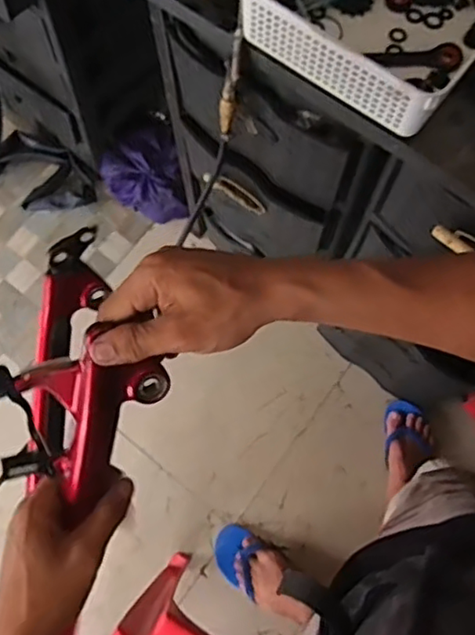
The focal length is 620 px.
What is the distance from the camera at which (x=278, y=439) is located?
4.768ft

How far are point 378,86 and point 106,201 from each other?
109.9 centimetres

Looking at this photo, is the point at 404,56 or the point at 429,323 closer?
the point at 429,323

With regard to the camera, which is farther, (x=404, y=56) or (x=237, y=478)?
(x=237, y=478)

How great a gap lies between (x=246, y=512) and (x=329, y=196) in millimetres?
814

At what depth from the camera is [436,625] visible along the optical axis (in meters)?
0.39

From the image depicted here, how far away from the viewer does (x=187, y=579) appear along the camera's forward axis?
4.444ft

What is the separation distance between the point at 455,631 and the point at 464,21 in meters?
0.61

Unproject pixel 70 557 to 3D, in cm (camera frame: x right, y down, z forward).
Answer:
(-11.4, 16.3, 44.4)

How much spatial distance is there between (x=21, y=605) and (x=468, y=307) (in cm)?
34.8

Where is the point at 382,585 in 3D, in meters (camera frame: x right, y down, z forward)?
(0.120, 0.219, 0.535)

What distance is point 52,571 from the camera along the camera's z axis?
0.44 metres

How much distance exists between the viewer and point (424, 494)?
75.1 centimetres

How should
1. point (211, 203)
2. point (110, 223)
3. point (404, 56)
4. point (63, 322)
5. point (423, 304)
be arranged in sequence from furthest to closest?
point (110, 223) → point (211, 203) → point (404, 56) → point (63, 322) → point (423, 304)

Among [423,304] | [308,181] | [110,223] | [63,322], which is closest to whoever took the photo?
[423,304]

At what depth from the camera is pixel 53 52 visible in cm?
115.2

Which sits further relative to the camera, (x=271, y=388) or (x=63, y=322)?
(x=271, y=388)

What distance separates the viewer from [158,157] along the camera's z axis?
4.920ft

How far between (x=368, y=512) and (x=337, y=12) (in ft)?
3.48

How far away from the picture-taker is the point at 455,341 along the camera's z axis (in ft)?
1.30

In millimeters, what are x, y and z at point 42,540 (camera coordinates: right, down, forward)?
(-136, 154, 451)

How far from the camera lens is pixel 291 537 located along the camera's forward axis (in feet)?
4.62

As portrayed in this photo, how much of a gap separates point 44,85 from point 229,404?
832mm
